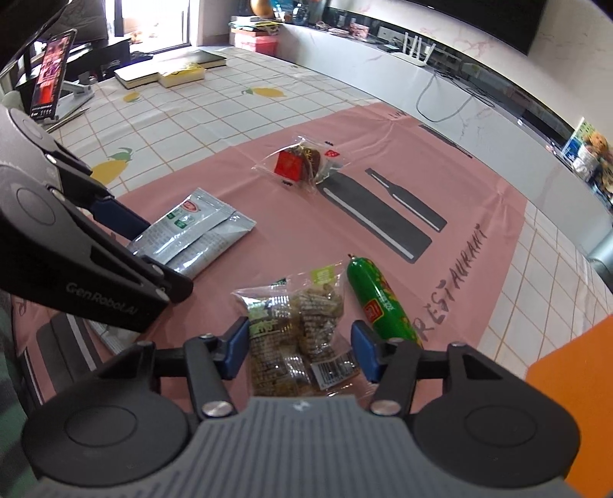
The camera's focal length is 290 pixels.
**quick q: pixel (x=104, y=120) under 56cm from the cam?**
yes

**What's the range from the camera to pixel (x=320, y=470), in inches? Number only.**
1.5

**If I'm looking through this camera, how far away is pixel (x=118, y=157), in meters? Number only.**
0.256

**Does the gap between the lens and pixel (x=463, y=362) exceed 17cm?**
no

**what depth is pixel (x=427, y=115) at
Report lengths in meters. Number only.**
1.380

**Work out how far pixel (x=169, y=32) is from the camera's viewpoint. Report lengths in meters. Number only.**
1.981

